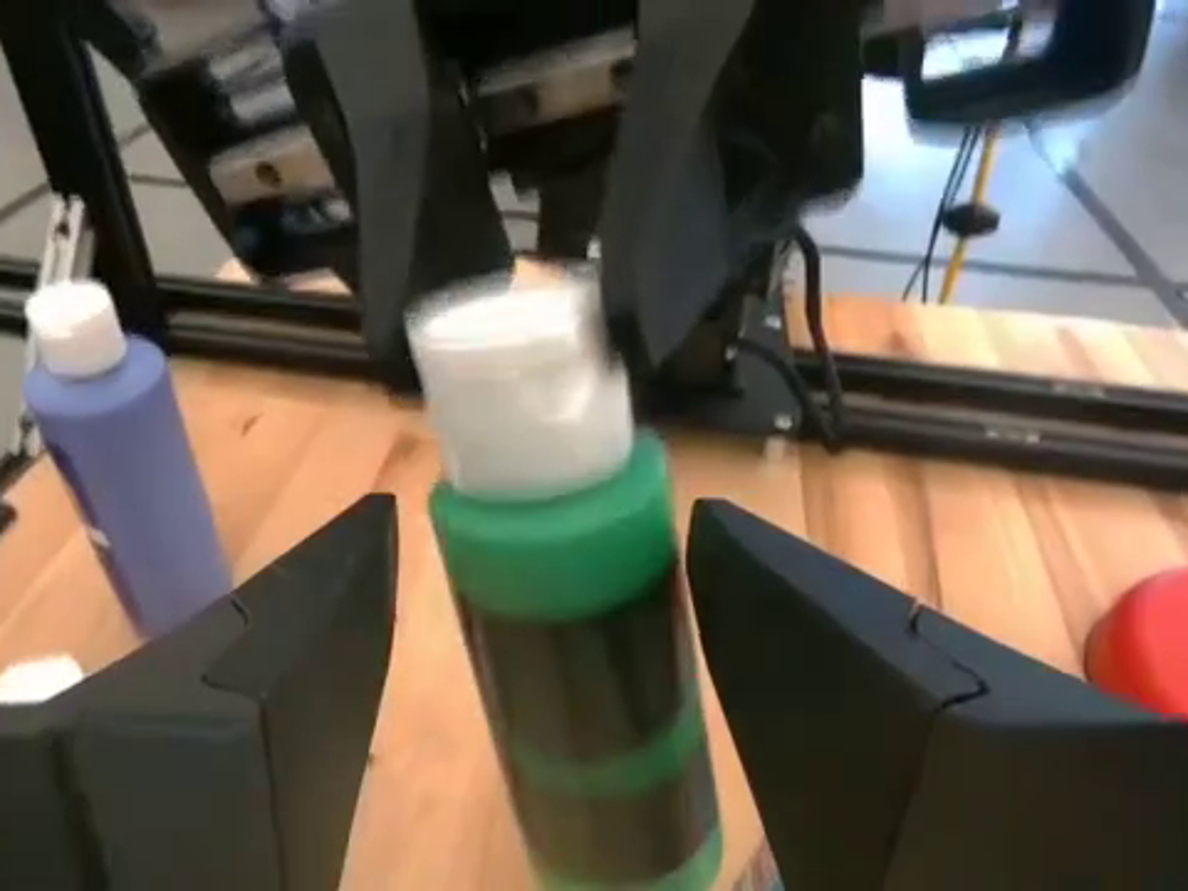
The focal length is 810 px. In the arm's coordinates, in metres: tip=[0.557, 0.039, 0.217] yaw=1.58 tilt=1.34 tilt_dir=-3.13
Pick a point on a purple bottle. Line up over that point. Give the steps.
Purple bottle: pixel (100, 387)
Going straight down, the gripper lands at: (558, 585)
Error right in the image ≈ -0.143 m
Error up in the image ≈ 0.164 m
Image right, in the arm's axes = (cos(yaw), sin(yaw)) = (cos(1.58), sin(1.58)) = (-0.009, 1.000)
Image up, in the arm's axes = (-sin(yaw), cos(yaw)) = (-1.000, -0.009)
Move = error right × image right + error up × image up = -0.143 × (-0.009, 1.000) + 0.164 × (-1.000, -0.009) = (-0.163, -0.144) m
Goal = tip + move = (0.557, 0.039) + (-0.163, -0.144) = (0.394, -0.105) m
Distance to move = √((-0.163)² + (-0.144)²) = 0.217 m
Lined up before moving (within 0.02 m)? 0.217 ≥ 0.02, so no
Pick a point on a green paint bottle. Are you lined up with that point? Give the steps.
Green paint bottle: pixel (550, 496)
Going straight down, the gripper lands at: (558, 585)
Error right in the image ≈ -0.002 m
Error up in the image ≈ 0.001 m
Image right, in the arm's axes = (cos(yaw), sin(yaw)) = (cos(1.58), sin(1.58)) = (-0.009, 1.000)
Image up, in the arm's axes = (-sin(yaw), cos(yaw)) = (-1.000, -0.009)
Move = error right × image right + error up × image up = -0.002 × (-0.009, 1.000) + 0.001 × (-1.000, -0.009) = (-0.001, -0.002) m
Goal = tip + move = (0.557, 0.039) + (-0.001, -0.002) = (0.556, 0.037) m
Distance to move = √((-0.001)² + (-0.002)²) = 0.002 m
Lined up (within 0.02 m)? 0.002 < 0.02, so yes
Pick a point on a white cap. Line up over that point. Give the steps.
White cap: pixel (73, 320)
Going straight down, the gripper lands at: (558, 585)
Error right in the image ≈ -0.148 m
Error up in the image ≈ 0.167 m
Image right, in the arm's axes = (cos(yaw), sin(yaw)) = (cos(1.58), sin(1.58)) = (-0.009, 1.000)
Image up, in the arm's axes = (-sin(yaw), cos(yaw)) = (-1.000, -0.009)
Move = error right × image right + error up × image up = -0.148 × (-0.009, 1.000) + 0.167 × (-1.000, -0.009) = (-0.166, -0.150) m
Goal = tip + move = (0.557, 0.039) + (-0.166, -0.150) = (0.391, -0.111) m
Distance to move = √((-0.166)² + (-0.150)²) = 0.224 m
Lined up before moving (within 0.02 m)? 0.224 ≥ 0.02, so no
